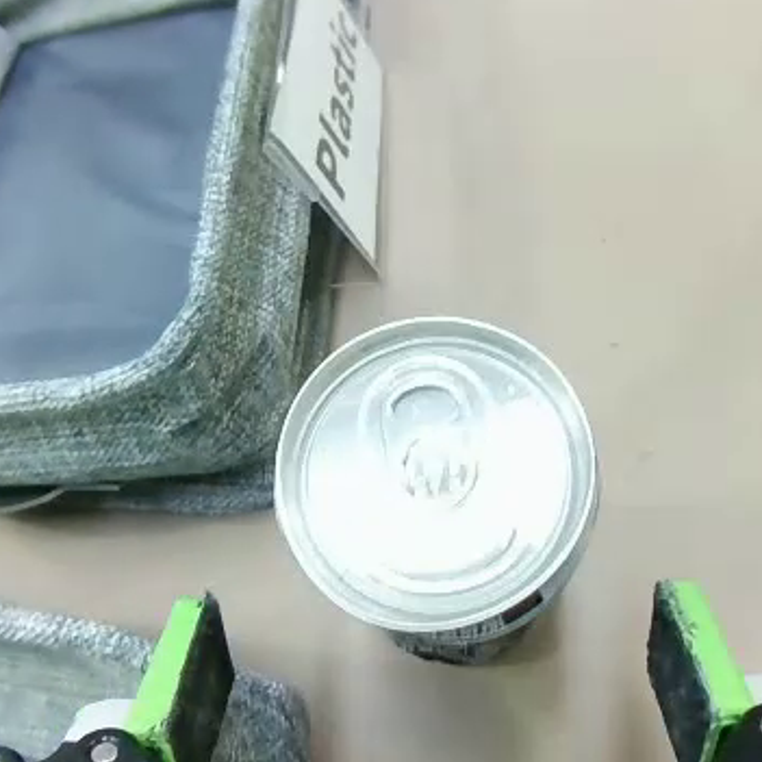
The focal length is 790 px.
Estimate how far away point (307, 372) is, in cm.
27.8
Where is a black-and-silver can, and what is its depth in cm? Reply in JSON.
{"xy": [437, 463], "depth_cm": 12.9}
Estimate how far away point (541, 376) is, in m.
0.133
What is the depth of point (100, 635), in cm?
16.2
